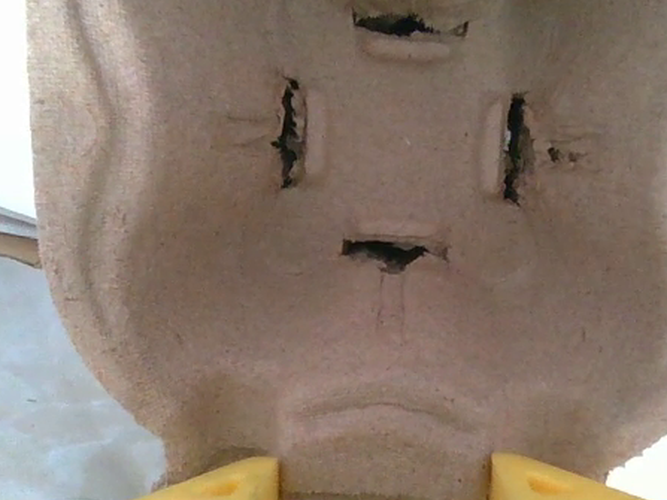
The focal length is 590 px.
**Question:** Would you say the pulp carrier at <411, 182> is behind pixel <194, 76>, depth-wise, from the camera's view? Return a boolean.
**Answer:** true

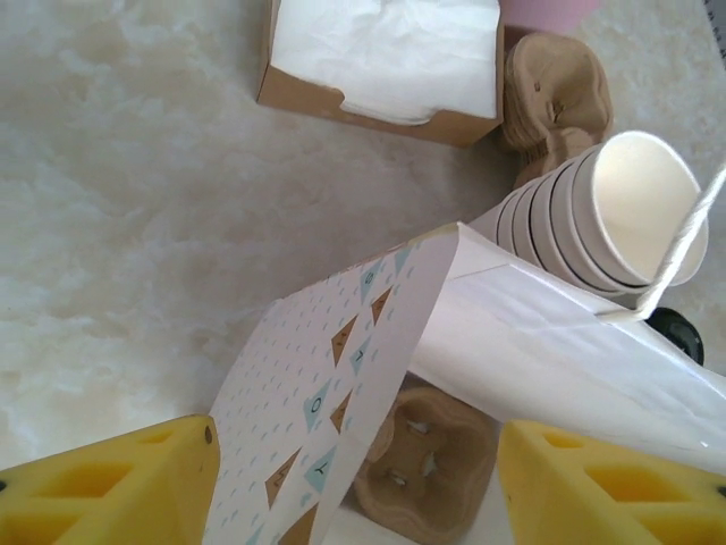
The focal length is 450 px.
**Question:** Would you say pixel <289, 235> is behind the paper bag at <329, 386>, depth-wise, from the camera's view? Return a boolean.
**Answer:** true

